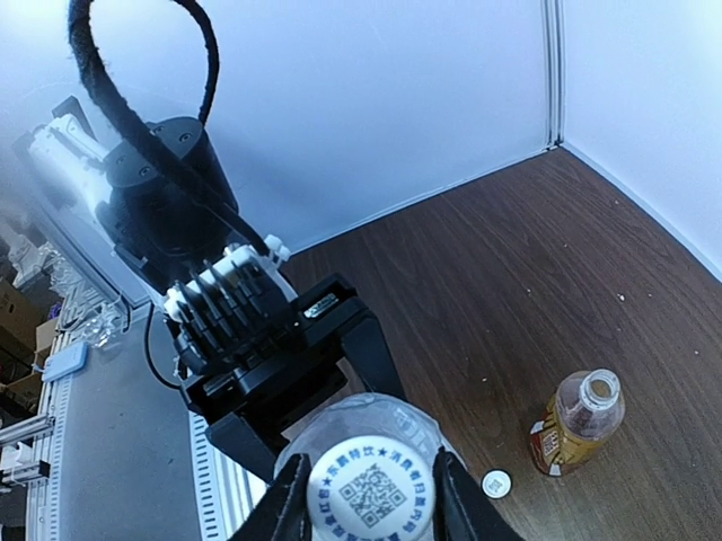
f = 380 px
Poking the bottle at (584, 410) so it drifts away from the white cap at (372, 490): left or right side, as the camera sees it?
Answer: left
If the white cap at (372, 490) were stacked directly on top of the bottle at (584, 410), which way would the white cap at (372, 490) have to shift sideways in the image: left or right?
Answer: right
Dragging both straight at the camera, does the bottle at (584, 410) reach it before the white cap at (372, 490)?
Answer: no
